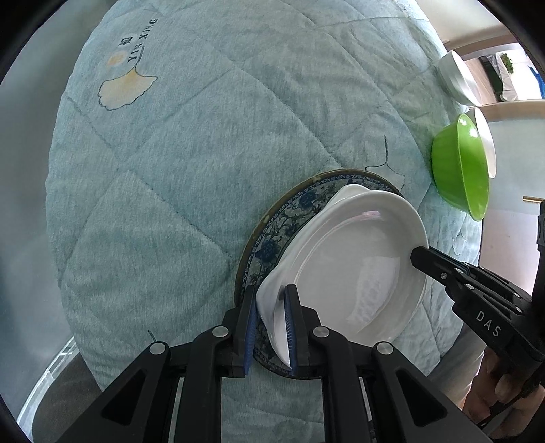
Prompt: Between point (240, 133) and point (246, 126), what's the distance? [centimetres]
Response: They're about 0.6 centimetres apart.

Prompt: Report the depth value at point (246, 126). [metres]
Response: The depth is 0.122 metres.

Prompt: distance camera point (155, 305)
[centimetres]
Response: Close to 11.9 centimetres.

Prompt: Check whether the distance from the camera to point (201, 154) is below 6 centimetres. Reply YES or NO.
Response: NO

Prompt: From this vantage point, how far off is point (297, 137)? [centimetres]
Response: That's 13.2 centimetres.

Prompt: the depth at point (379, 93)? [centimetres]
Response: About 14.7 centimetres from the camera.

